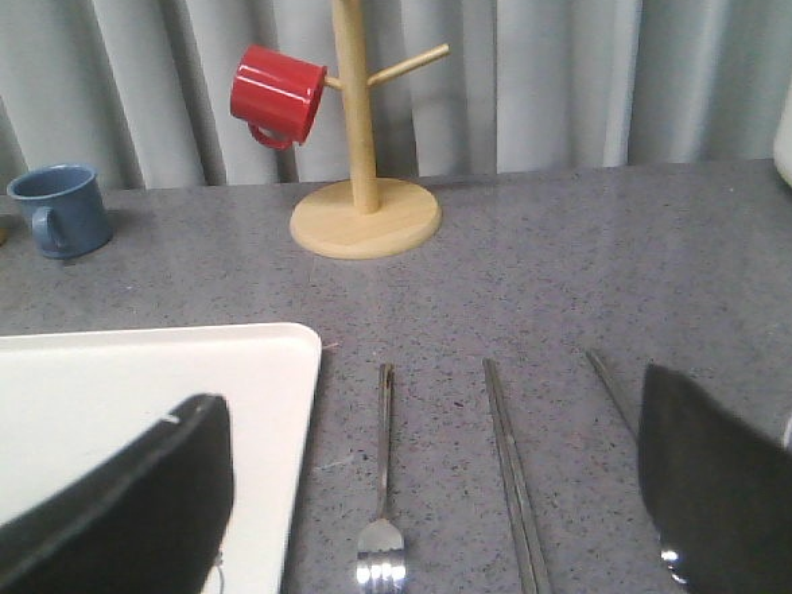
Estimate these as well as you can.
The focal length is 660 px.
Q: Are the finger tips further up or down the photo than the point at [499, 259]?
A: The finger tips are further down in the photo.
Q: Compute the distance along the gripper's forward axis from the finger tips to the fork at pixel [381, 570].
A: The fingertips would come level with the fork at pixel [381, 570] after a forward move of 0.166 metres.
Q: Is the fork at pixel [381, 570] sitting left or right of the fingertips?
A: The fork at pixel [381, 570] lies to the gripper's left.
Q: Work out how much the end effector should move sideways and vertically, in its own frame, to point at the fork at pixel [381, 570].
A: In the end effector's frame, pointing the fingers straight at the fork at pixel [381, 570] calls for a shift of 0.027 metres left and 0.200 metres down.
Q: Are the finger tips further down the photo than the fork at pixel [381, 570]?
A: No.
